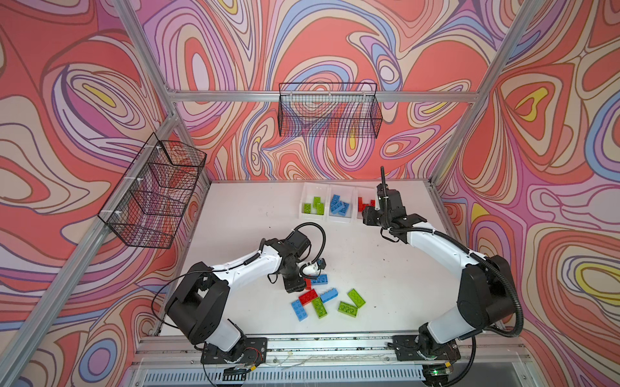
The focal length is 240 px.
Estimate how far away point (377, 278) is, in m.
0.91
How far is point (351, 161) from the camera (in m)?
1.21
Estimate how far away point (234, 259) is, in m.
0.53
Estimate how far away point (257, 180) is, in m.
1.27
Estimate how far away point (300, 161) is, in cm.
120.0
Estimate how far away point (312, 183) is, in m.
1.14
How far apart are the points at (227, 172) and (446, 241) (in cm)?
105.3
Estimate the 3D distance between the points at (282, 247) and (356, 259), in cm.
41.5
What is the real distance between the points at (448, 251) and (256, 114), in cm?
87.6
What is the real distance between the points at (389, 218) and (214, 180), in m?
0.96
